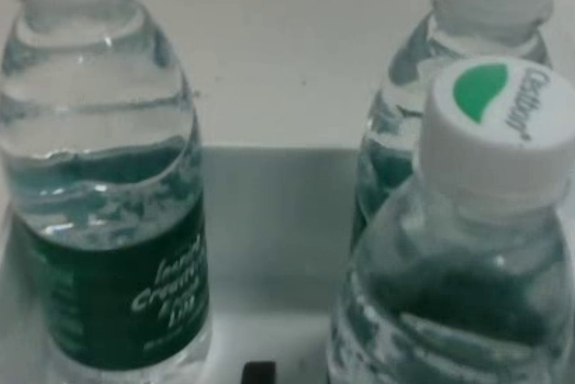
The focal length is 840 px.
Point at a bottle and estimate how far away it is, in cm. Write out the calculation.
Position in the image: (454, 319)
Endpoints: (355, 251), (573, 321)
Apparent size = sqrt((573 - 355)**2 + (321 - 251)**2) = 229 px
Physical size ~ 5.5 cm
Distance = focal length * physical size / apparent size = 840 * 5.5 / 229 = 20.2 cm
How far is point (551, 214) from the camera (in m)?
0.184
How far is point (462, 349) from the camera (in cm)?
19.1
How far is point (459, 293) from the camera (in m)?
0.186
